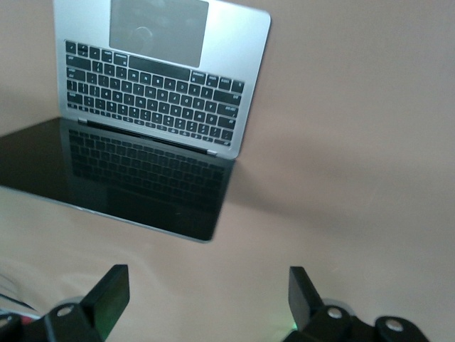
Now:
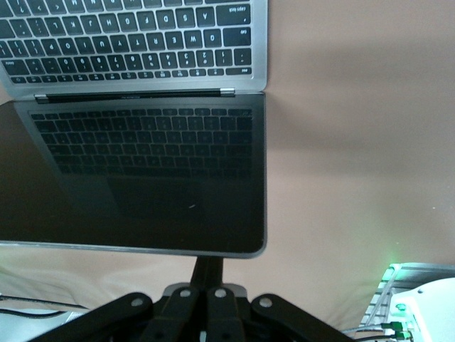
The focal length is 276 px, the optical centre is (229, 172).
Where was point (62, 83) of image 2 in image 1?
[103, 116]
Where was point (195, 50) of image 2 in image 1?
[198, 122]
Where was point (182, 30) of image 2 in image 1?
[194, 110]
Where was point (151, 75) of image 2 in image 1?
[165, 129]
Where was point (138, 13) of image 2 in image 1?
[170, 92]
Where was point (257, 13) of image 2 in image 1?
[241, 114]
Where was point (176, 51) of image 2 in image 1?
[186, 120]
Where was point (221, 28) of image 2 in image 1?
[218, 115]
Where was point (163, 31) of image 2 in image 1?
[182, 107]
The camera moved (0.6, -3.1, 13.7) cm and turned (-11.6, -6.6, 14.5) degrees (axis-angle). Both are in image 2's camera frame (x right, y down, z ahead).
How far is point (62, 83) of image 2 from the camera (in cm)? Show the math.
In image 1: (103, 116)
Lens distortion: small
Corrected for the turn = (103, 116) rotated by (11.6, 6.6, -14.5) degrees = (117, 90)
Shift in x = 117 - 62 = 55 px
Pixels from centre = 117 - 229 = -112 px
Depth = (focal length * move right - pixels from centre * move ahead) / shift = (276 * 0.6 - (-112) * 13.7) / 55 = (165.6 - (-1534.4)) / 55 = 1700 / 55 = 30.9 cm
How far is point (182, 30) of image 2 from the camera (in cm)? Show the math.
In image 1: (194, 110)
Lens distortion: small
Corrected for the turn = (194, 110) rotated by (11.6, 6.6, -14.5) degrees = (202, 57)
Shift in y = 57 - 30 = 27 px
Pixels from centre = 57 - 172 = -115 px
Depth = (focal length * move down - pixels from centre * move ahead) / shift = (276 * (-3.1) - (-115) * 13.7) / 27 = (-855.6 - (-1575.5)) / 27 = 719.9 / 27 = 26.7 cm
